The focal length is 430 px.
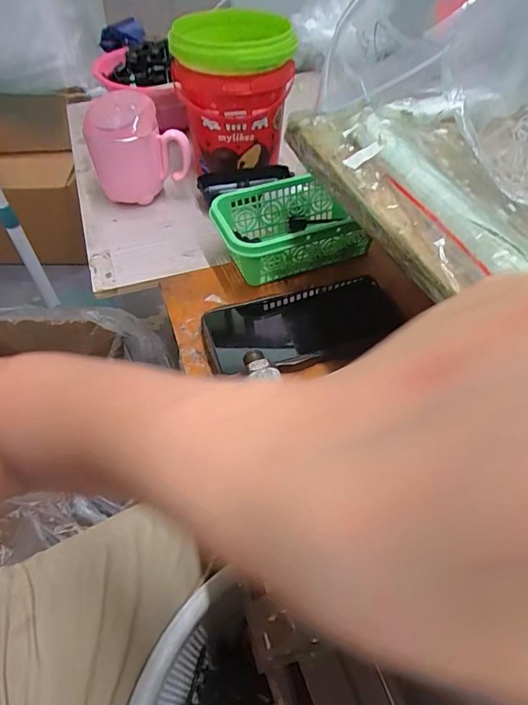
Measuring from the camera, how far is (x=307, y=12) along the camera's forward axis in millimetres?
736

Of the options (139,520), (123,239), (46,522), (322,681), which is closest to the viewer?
(322,681)

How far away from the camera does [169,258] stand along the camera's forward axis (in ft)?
1.47

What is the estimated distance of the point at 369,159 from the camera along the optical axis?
11.06 inches

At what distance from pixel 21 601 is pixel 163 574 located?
11.4 cm

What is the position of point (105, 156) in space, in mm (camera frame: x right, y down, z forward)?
(-174, -214, 465)

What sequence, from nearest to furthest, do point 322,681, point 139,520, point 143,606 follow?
point 322,681, point 143,606, point 139,520

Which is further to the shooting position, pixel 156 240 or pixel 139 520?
pixel 156 240

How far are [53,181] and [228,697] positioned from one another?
4.506ft

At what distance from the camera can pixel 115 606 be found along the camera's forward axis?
357mm

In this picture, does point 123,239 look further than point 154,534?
Yes

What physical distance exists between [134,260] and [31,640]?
0.34 meters

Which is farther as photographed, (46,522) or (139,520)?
(46,522)

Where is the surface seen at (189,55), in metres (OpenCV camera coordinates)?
(-0.075, -0.299, 0.429)

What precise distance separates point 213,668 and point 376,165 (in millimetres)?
488

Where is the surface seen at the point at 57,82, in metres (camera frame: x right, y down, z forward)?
(-0.693, -0.905, 1.424)

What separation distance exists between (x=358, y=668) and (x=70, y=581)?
26.9 cm

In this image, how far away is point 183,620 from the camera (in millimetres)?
386

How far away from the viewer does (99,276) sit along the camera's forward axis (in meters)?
0.43

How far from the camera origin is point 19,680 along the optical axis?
31.6 cm

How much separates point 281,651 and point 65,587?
28.4cm

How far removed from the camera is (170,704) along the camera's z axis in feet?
1.29

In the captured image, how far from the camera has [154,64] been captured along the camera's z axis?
564 millimetres
